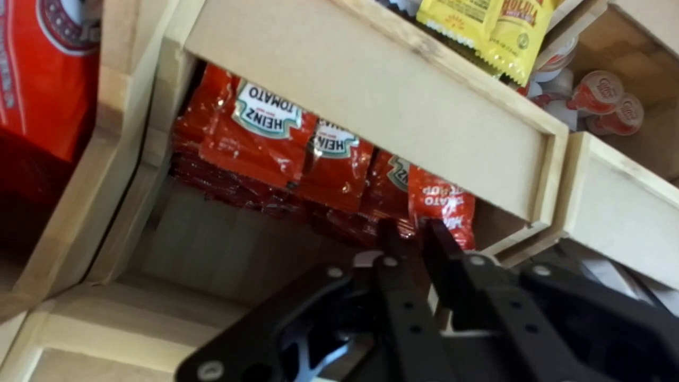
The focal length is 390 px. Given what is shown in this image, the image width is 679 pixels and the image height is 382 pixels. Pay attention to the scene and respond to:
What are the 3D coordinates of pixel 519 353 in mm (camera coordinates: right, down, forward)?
(36, 32, 78)

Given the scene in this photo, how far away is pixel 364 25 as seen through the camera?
13.4cm

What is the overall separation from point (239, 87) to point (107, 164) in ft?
0.151

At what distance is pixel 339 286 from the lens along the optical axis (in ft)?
0.365

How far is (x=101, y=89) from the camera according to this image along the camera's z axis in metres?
0.102

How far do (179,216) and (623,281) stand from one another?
0.245m

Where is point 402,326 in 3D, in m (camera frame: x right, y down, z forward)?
(0.014, 0.030, 0.089)

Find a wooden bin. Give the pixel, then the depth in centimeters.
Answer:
(382, 101), 13.5 centimeters

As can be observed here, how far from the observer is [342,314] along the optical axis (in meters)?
0.118

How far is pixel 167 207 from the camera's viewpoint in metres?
0.241

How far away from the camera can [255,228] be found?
266 millimetres

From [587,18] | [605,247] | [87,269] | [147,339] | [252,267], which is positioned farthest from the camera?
[252,267]

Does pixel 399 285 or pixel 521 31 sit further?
pixel 521 31

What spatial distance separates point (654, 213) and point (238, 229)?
0.780 feet

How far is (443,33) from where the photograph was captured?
185 millimetres

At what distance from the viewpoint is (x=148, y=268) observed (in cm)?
23.5

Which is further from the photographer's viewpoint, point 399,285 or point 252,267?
point 252,267

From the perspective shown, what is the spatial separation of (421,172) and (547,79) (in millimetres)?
193
